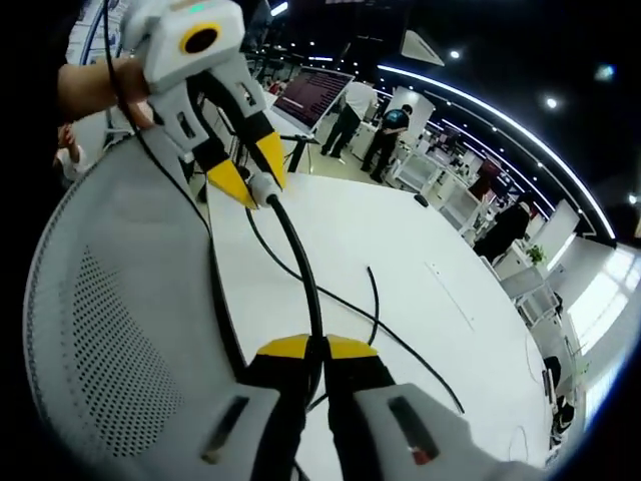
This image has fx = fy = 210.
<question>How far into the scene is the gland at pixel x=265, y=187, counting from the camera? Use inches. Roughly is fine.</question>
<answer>6</answer>
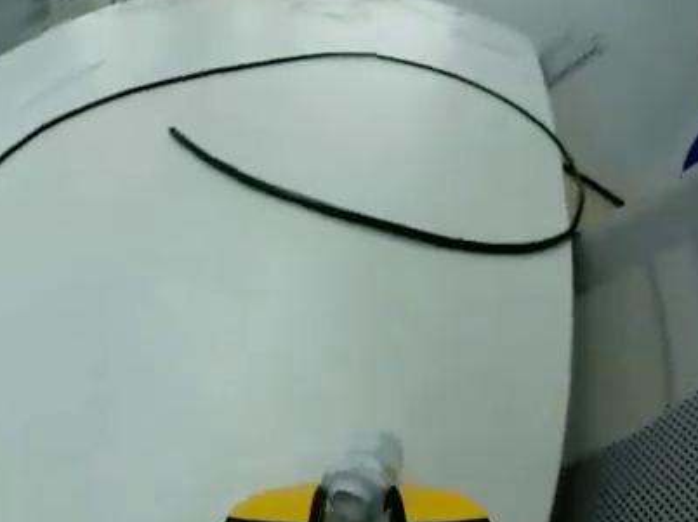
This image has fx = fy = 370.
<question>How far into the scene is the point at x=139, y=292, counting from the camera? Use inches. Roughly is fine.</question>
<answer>6</answer>
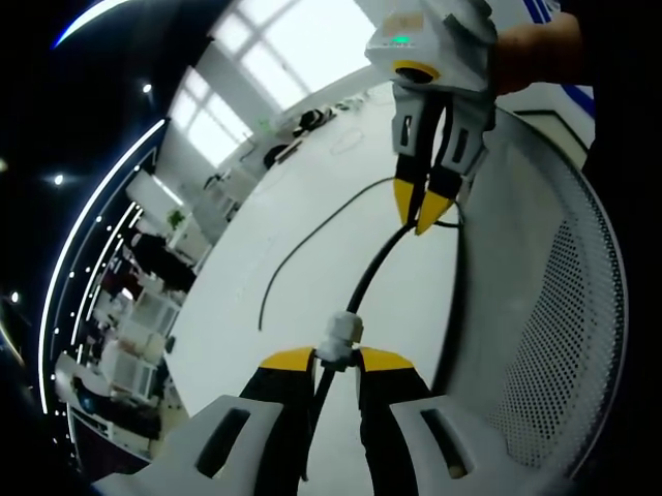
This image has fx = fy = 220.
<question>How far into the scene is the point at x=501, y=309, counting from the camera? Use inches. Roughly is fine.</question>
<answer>9</answer>
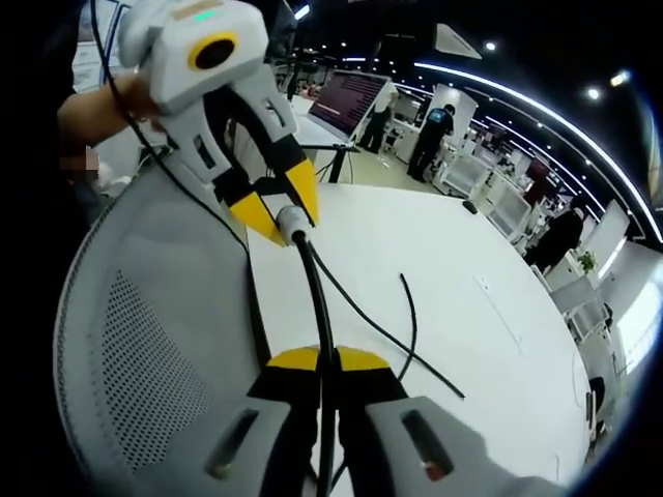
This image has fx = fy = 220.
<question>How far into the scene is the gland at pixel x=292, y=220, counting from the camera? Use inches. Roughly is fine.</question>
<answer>6</answer>
